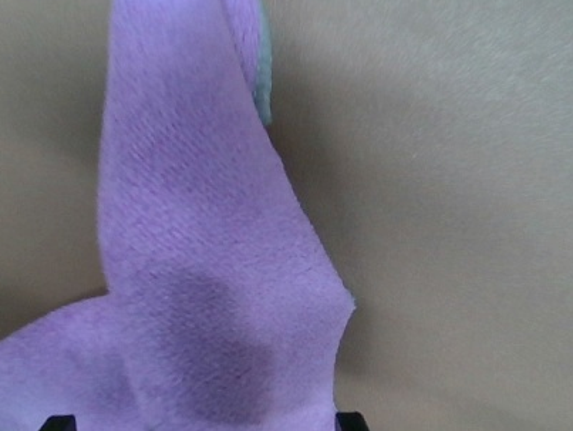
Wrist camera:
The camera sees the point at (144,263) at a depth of 6.2 in.
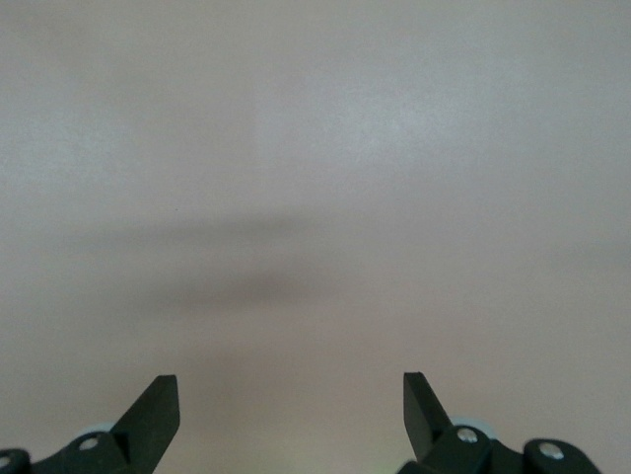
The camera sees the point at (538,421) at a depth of 24.5 in.
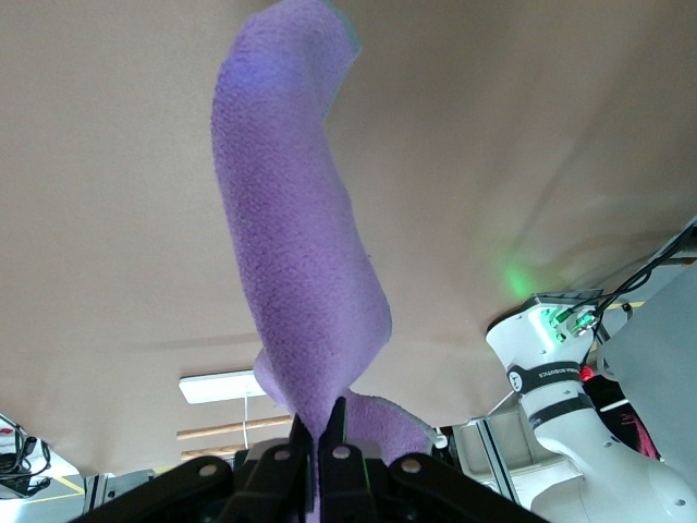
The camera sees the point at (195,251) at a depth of 20.6 in.
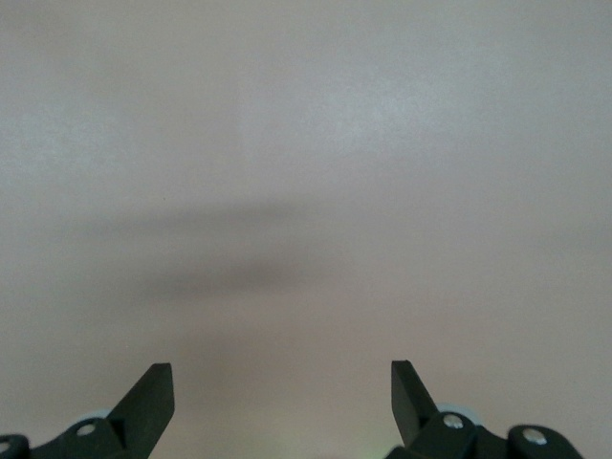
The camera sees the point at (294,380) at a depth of 24.5 in.
